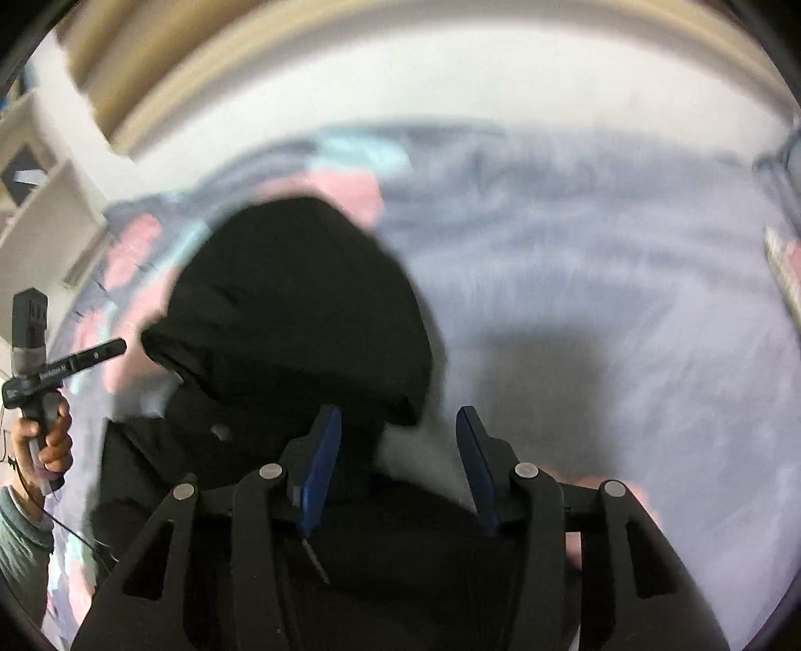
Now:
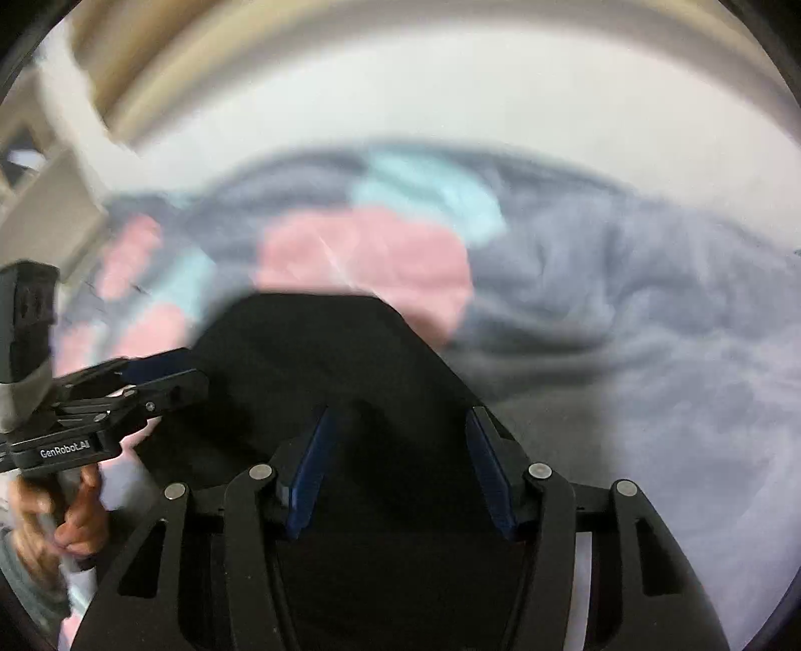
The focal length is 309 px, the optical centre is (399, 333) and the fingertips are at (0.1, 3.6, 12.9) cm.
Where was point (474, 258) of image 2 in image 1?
[383, 186]
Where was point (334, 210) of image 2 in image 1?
[296, 178]
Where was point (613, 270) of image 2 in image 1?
[481, 172]
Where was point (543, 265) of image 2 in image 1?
[430, 180]
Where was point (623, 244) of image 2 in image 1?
[491, 157]
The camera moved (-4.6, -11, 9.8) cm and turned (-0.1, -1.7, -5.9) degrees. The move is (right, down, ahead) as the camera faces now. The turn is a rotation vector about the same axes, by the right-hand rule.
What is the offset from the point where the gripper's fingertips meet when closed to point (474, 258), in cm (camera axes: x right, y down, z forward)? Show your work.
Same point in image 1: (383, 186)
Lens distortion: too large to triangulate
Depth by eye: about 22.6 cm
Right of the camera: about 5.7 cm
Down from the camera: about -5.7 cm
Offset = (right, down, depth) - fingertips = (5.7, -5.7, 22.6) - (0.1, 3.6, 12.9) = (5.6, -9.3, 9.7) cm
Between the fingers? no
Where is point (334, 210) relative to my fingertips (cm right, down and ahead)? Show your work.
Same point in image 1: (296, 178)
Lens distortion: too large to triangulate
Depth by eye: about 28.4 cm
Right of the camera: about -6.4 cm
Down from the camera: about -12.1 cm
Offset = (right, down, depth) - fingertips = (-6.4, -12.1, 28.4) - (0.1, 3.6, 12.9) = (-6.5, -15.7, 15.5) cm
Between the fingers? no
